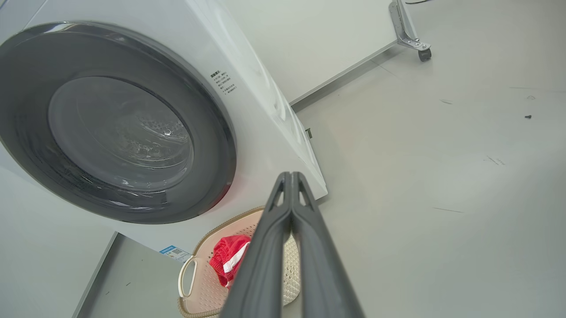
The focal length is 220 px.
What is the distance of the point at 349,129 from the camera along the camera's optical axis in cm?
84.0

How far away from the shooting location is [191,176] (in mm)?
515

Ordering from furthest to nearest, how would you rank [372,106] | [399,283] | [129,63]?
1. [372,106]
2. [399,283]
3. [129,63]

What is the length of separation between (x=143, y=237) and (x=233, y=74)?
567mm

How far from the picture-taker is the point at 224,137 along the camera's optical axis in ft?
1.43

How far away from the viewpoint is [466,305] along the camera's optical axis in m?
0.35

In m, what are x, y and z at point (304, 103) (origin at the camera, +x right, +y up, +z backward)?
(0.113, 0.371, -1.156)

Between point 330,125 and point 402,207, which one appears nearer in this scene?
point 402,207

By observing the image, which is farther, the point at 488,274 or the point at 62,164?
the point at 62,164

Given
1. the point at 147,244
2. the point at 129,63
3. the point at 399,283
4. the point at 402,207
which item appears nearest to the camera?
the point at 129,63

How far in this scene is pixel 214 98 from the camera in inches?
15.78

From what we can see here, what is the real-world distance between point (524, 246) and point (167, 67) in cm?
67.7

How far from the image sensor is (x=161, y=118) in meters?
0.47

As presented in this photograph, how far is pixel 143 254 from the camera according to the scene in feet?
3.41

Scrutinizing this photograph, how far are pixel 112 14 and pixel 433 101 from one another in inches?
33.45

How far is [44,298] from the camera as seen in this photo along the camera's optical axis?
80.4cm

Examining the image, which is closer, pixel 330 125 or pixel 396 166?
pixel 396 166

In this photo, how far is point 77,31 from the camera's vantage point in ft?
1.01

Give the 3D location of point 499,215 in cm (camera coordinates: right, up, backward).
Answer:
(42.5, -8.5, -41.1)

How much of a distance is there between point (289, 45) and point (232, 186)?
0.68 meters

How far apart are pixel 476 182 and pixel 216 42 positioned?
610 mm

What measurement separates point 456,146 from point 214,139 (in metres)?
0.60

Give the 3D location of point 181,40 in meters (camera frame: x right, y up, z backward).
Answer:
(-0.173, 0.226, -0.369)
